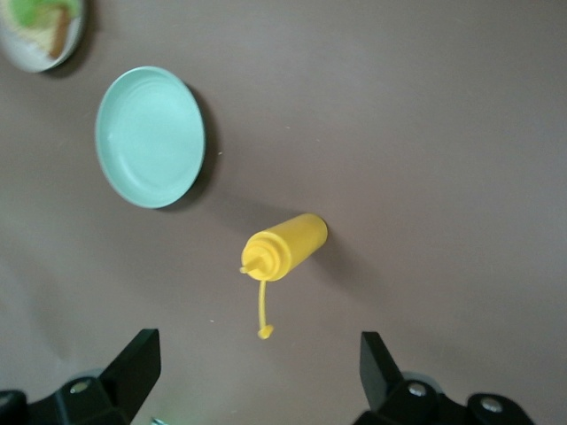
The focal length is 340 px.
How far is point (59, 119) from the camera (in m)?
0.588
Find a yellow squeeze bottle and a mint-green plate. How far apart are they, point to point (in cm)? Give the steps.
Yellow squeeze bottle: at (272, 252), depth ≈ 30.7 cm
Mint-green plate: at (151, 130), depth ≈ 50.8 cm
Offset in the image plane ≈ 24.6 cm
Depth offset = 50.8 - 30.7 = 20.1 cm
Straight-line distance = sqrt(offset in the image plane^2 + depth offset^2) = sqrt(24.6^2 + 20.1^2) = 31.8 cm
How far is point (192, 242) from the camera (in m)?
0.518
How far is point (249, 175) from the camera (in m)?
0.465
